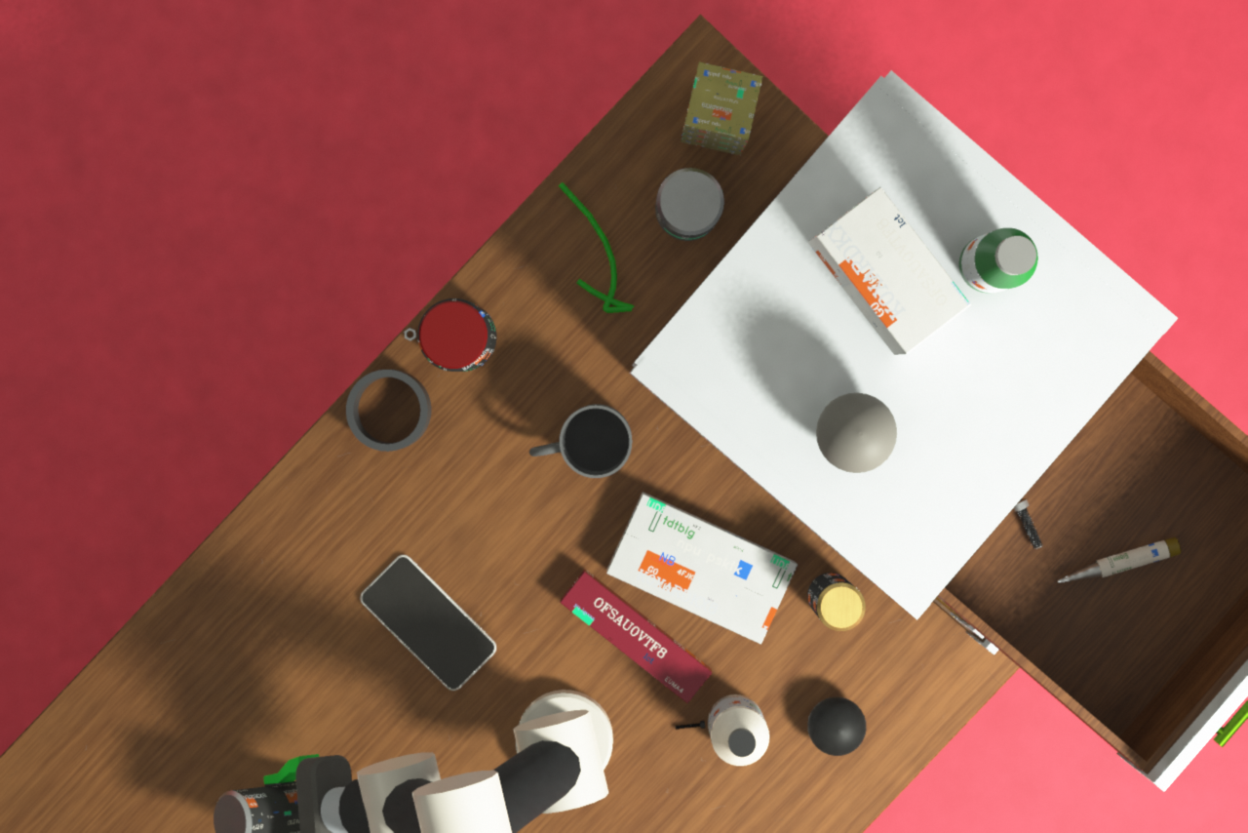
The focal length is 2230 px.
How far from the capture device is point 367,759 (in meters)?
2.566

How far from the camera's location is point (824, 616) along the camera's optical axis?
2428 mm

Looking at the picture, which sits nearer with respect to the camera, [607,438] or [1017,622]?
[1017,622]

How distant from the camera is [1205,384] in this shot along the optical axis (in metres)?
3.179

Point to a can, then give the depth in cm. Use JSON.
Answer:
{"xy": [836, 602], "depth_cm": 242.8}

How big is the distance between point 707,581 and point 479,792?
1.630ft

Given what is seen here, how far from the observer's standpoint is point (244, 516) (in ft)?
8.401

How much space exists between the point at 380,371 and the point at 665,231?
361 mm

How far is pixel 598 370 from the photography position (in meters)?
2.557

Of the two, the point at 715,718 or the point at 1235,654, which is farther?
the point at 715,718

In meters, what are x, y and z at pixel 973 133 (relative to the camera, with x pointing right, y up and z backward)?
(0.498, 0.403, -3.172)

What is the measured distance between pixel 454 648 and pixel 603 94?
96.5 centimetres

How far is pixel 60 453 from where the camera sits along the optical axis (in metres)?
3.181

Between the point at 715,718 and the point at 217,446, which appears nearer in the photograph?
the point at 715,718

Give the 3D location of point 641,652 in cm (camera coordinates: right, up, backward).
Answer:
(1.9, -26.7, -252.6)

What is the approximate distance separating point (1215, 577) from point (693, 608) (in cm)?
66.8

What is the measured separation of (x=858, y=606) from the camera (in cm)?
242.8

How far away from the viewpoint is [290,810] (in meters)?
2.466
